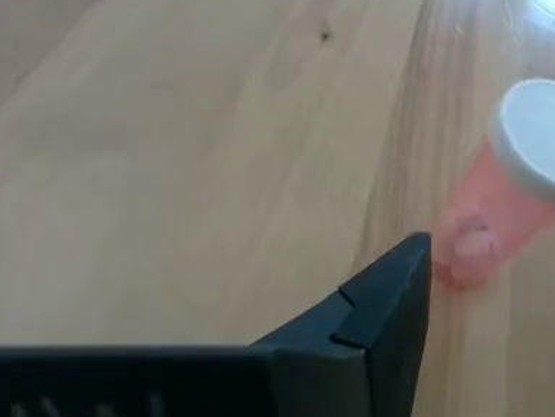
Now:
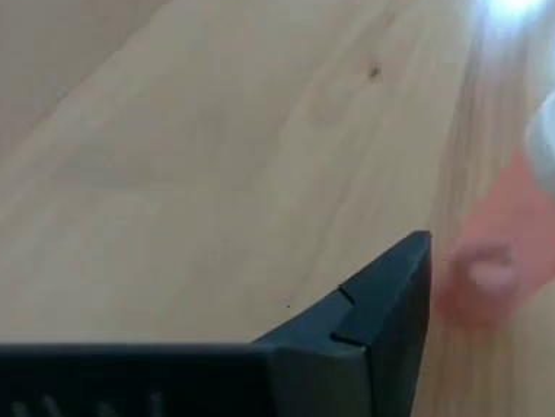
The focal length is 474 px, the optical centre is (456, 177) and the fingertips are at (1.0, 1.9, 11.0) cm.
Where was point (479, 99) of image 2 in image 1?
[429, 55]
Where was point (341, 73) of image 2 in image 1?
[293, 38]
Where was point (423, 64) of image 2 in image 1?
[374, 25]
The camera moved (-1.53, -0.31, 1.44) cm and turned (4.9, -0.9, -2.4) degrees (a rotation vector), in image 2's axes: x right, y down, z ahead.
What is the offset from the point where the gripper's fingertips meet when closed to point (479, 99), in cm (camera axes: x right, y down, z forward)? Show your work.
Match in image 1: (429, 55)
Lens distortion: small
Corrected for the turn = (429, 55) rotated by (-4.9, 0.9, 2.4) degrees = (441, 97)
Shift in x = 441 - 479 = -38 px
Pixels from centre = 441 - 456 = -15 px
Depth = (focal length × move right - pixels from centre × move ahead) / shift = (474 × (-1.53) - (-15) × 1.44) / (-38) = (-725.22 - (-21.6)) / (-38) = -703.62 / (-38) = 18.5 cm
Right of the camera = (x - centre x) × depth / focal length = (479 - 456) × 18.5 / 474 = 0.9 cm
Down from the camera = (y - centre y) × depth / focal length = (99 - 177) × 18.5 / 474 = -3.0 cm
From the fingertips = (right, down, depth) - fingertips = (0.9, -3.0, 18.5) - (1.0, 1.9, 11.0) = (-0.1, -4.9, 7.5) cm
Would closing now pinch that exact spot? no
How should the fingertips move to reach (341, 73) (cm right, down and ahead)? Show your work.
Match in image 1: (293, 38)
Lens distortion: small
Corrected for the turn = (293, 38) rotated by (-4.9, 0.9, 2.4) degrees = (310, 75)
Shift in x = 310 - 341 = -31 px
Pixels from centre = 310 - 456 = -146 px
Depth = (focal length × move right - pixels from centre × move ahead) / shift = (474 × (-1.53) - (-146) × 1.44) / (-31) = (-725.22 - (-210.24)) / (-31) = -514.98 / (-31) = 16.6 cm
Right of the camera = (x - centre x) × depth / focal length = (341 - 456) × 16.6 / 474 = -4.0 cm
Down from the camera = (y - centre y) × depth / focal length = (73 - 177) × 16.6 / 474 = -3.6 cm
From the fingertips = (right, down, depth) - fingertips = (-4.0, -3.6, 16.6) - (1.0, 1.9, 11.0) = (-5.0, -5.5, 5.6) cm
Would closing now pinch that exact spot? no
